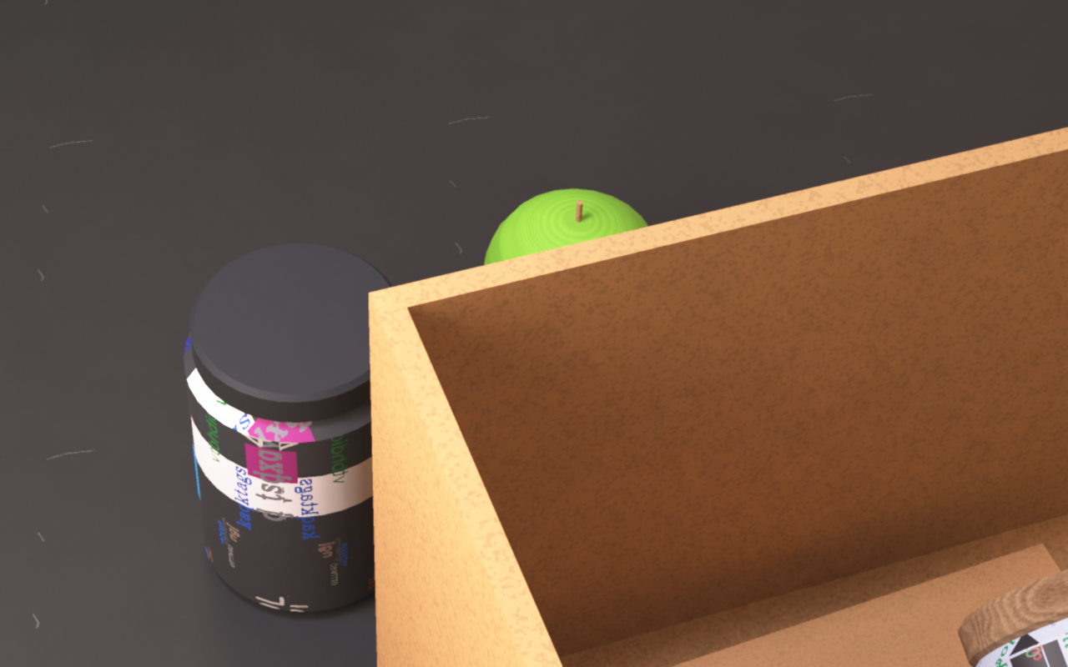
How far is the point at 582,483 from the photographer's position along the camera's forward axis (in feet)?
2.758

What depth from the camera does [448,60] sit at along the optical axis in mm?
1141

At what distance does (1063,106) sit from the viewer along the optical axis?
113.5 cm

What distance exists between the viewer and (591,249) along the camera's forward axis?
760 mm

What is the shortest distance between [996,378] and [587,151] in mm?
282

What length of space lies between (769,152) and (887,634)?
282 millimetres

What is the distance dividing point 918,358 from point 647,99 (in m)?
0.308

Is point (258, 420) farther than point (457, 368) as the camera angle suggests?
Yes

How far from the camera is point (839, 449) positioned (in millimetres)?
881

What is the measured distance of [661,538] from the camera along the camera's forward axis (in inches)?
34.74

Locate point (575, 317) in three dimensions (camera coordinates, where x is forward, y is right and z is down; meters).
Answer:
(0.772, 0.013, -0.005)

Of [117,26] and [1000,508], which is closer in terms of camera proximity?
[1000,508]

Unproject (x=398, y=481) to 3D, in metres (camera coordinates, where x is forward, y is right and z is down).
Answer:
(0.770, -0.043, 0.047)

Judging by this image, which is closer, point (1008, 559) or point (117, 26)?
point (1008, 559)

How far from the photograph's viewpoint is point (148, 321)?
1.026 m

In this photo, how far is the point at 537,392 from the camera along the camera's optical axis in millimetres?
794

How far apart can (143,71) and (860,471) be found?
41.7 cm
